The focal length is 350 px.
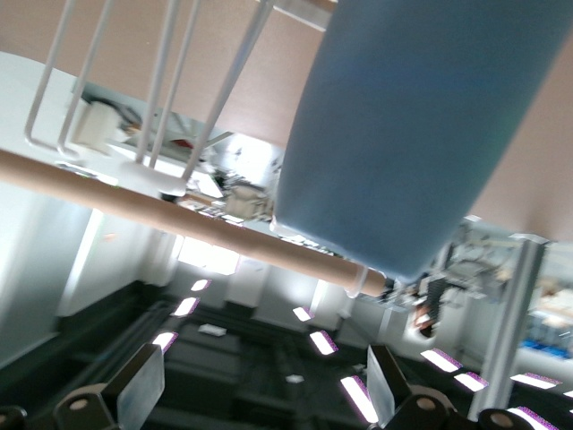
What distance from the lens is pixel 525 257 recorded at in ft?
2.301

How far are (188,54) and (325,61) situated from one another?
0.285 metres

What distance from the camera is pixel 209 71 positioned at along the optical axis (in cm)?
39.1

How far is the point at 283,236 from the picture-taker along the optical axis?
157mm

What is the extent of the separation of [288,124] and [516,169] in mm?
290

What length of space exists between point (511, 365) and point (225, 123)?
0.690m

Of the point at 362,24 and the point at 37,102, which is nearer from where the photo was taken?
the point at 362,24

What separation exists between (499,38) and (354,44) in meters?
0.047

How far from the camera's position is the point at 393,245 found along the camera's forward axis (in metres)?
0.129

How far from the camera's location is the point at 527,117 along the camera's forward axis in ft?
0.934

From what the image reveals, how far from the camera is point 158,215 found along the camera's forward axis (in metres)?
0.155

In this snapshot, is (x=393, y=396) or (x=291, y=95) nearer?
(x=393, y=396)

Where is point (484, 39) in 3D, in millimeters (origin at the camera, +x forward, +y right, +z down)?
(113, 64, -59)

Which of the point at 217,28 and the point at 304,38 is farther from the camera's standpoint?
the point at 217,28

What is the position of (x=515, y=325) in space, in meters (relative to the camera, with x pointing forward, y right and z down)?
(0.669, 0.439, 0.207)

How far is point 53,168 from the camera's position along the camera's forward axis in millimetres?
149

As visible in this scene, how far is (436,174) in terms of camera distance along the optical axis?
0.122 m
